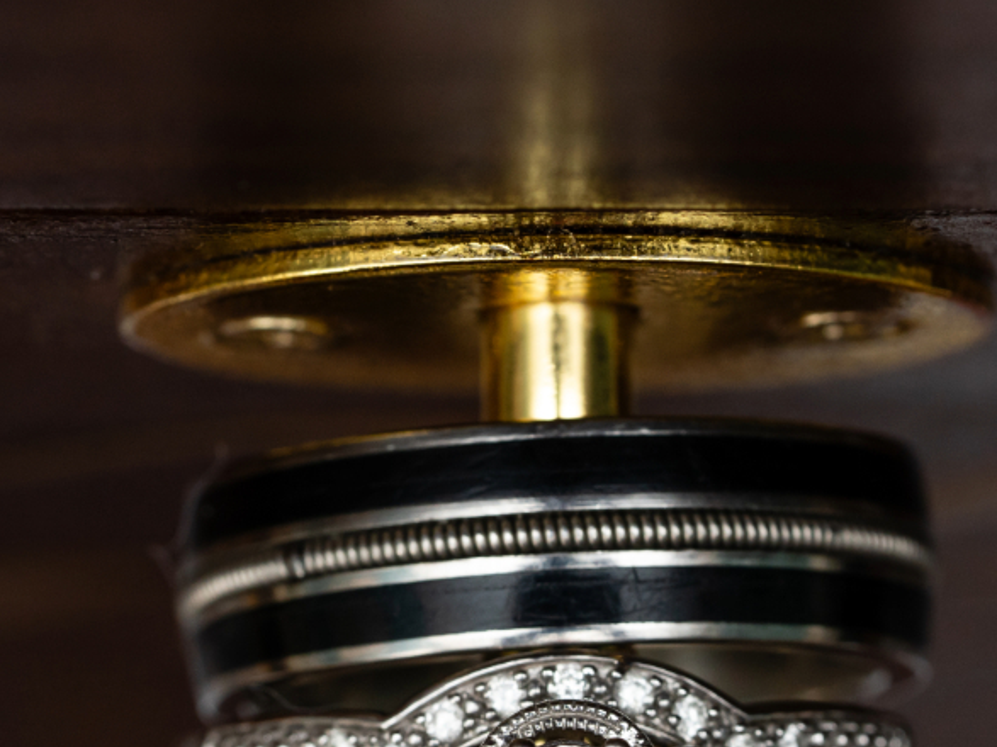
Q: Please tell me how long the gold escutcheon plate at (641, 260) is. (in centimeters)
A: 2.6 cm
Q: What distance separates the stack of wedding ring from the camera?
A) 9.6 cm B) 4.7 cm C) 3.3 cm D) 6.7 cm
A: A
